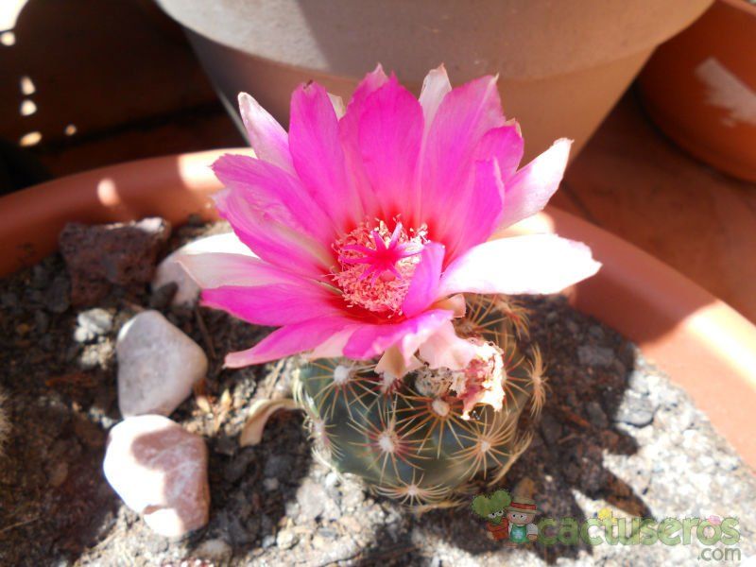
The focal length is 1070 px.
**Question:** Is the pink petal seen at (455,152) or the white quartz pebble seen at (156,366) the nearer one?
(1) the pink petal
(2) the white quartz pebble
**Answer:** 1

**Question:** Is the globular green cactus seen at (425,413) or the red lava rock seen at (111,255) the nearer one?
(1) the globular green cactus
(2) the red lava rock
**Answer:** 1

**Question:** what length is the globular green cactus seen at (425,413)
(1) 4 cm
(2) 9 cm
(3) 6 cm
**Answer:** 1

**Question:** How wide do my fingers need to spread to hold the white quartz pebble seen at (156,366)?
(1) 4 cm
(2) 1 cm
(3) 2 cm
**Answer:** 3

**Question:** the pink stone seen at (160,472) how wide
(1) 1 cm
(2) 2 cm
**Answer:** 2

